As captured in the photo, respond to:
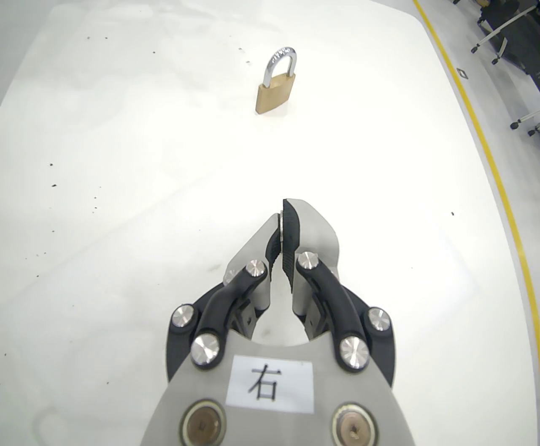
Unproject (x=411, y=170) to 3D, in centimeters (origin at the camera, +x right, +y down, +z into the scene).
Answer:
(16.8, -5.0, 23.9)

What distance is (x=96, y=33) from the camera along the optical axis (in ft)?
0.722

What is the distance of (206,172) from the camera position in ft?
0.623

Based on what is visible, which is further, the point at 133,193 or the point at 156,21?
the point at 156,21

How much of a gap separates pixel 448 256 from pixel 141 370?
307 mm

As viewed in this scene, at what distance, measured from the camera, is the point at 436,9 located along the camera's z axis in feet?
7.165

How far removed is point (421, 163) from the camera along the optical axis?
0.807 feet

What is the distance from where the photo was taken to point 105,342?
0.136 meters

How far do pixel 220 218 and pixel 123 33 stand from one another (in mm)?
275

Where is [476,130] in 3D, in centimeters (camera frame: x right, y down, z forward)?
(166.0, -66.5, 153.7)

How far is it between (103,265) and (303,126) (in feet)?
0.770

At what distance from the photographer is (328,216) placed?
198 mm

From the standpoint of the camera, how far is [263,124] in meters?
0.218

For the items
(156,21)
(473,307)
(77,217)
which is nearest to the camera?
(77,217)

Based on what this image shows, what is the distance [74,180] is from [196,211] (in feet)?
0.386

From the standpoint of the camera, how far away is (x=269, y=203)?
0.626 feet

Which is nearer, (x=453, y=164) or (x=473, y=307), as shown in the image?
(x=473, y=307)

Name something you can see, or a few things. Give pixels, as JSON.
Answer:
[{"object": "key", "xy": [280, 225]}]
